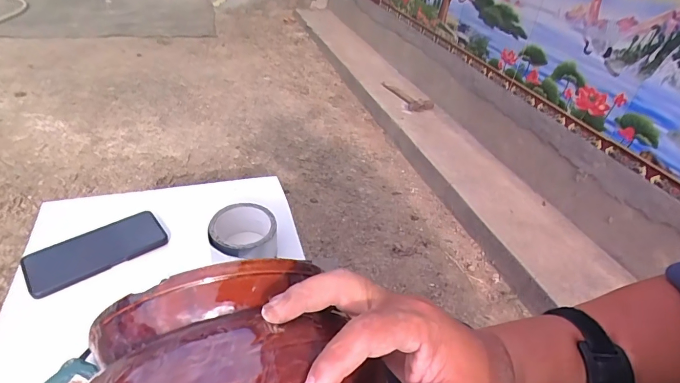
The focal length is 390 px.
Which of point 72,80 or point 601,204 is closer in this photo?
point 601,204

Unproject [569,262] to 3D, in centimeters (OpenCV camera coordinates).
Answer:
(58.5, 18.0, 98.4)

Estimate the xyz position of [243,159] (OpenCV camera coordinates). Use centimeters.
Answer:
(-34.5, -11.4, 137.5)

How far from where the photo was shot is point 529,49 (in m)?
1.129

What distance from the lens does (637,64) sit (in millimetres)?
880

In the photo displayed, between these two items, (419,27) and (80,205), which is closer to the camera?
(80,205)

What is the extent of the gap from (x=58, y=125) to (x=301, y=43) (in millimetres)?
1489

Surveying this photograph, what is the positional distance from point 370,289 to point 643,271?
101.9 centimetres

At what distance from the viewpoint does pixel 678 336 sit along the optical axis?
0.270 metres

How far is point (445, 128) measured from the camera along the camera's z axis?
4.859 feet

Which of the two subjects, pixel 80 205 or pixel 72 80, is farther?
pixel 72 80

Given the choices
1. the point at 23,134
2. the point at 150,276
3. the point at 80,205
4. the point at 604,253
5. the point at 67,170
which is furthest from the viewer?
the point at 23,134

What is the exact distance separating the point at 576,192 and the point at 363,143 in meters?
0.752

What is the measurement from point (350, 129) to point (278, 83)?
530 mm

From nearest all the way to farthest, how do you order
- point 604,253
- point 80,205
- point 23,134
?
point 80,205
point 604,253
point 23,134

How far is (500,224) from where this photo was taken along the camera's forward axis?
42.82 inches

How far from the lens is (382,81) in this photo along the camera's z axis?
1.840 m

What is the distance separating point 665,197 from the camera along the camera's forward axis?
34.27 inches

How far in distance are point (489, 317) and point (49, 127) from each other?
5.262ft

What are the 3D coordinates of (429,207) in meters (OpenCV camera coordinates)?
(0.287, 0.053, 1.243)

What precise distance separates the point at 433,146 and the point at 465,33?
1.366ft

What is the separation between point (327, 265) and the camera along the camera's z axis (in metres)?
1.029

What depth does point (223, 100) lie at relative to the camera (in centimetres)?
174.9
